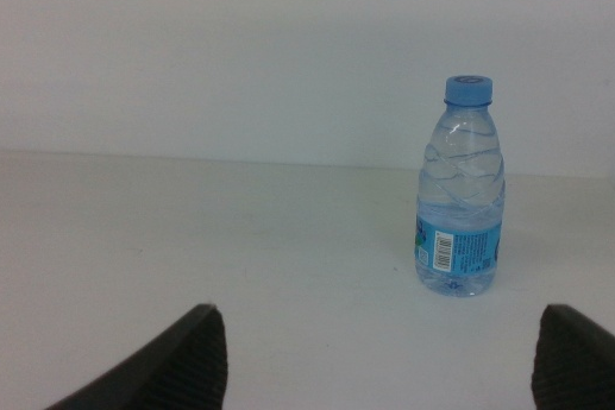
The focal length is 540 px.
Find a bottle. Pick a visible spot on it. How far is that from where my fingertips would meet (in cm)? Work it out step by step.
Where the fingertips would meet: pixel (381, 344), depth ≈ 11.9 cm
Bottle: pixel (463, 188), depth ≈ 38.0 cm
Forward = object depth − fingertip depth = 38.0 − 11.9 = 26.1 cm
Right of the fingertips ≈ 7.4 cm
Down from the fingertips ≈ -4.0 cm
Distance = √(forward² + right² + down²) = √(26.1² + 7.4² + (-4.0)²) = 27.4 cm
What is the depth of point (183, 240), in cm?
49.9
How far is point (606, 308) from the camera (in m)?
0.402
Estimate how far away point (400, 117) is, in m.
0.621
